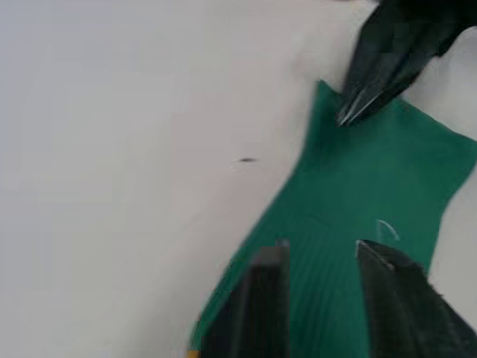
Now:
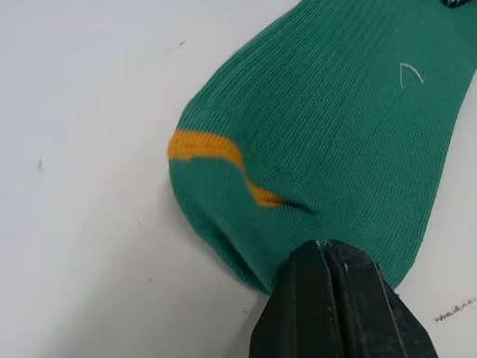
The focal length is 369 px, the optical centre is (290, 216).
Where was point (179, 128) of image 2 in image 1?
[191, 348]
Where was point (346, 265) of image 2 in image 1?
on the gripper
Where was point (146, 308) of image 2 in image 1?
out of view
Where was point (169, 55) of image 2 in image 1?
[176, 240]
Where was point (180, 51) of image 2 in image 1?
[186, 235]
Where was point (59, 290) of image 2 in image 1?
out of view
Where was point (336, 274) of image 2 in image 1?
on the gripper
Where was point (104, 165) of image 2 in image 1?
out of view
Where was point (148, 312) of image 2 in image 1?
out of view
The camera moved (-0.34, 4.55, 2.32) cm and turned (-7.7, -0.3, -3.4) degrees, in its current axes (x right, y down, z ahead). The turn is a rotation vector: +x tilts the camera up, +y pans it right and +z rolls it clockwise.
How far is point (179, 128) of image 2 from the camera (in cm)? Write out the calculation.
Match in image 1: (191, 348)
Lens distortion: small
With the camera's turn undone = (191, 348) rotated by (7.7, 0.3, 3.4) degrees = (191, 288)
Shift in y = 288 - 128 = 160 px
Pixels from centre = 288 - 216 = 72 px
Depth = (focal length * move down - pixels from centre * move ahead) / shift = (369 * 4.55 - 72 * 2.32) / 160 = (1678.95 - 167.04) / 160 = 1511.91 / 160 = 9.4 cm
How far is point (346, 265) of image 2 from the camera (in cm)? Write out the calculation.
Match in image 1: it moves with the camera, so can't triangulate
Depth: about 7.5 cm
